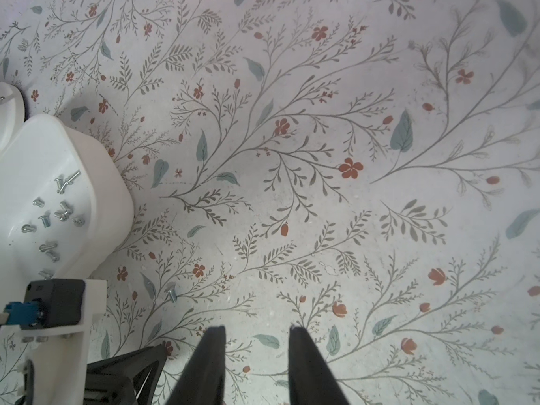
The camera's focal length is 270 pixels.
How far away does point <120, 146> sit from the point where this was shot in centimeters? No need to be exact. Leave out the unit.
32
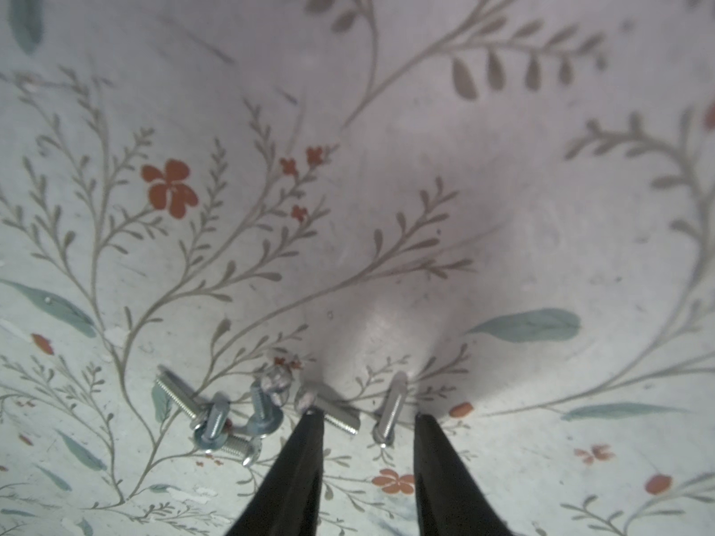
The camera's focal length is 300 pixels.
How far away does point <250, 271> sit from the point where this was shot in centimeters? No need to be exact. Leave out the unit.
8
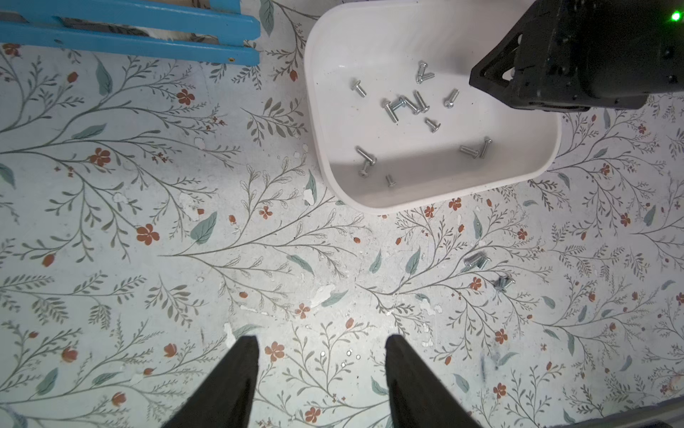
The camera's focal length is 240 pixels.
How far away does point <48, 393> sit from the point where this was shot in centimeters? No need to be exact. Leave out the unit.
21
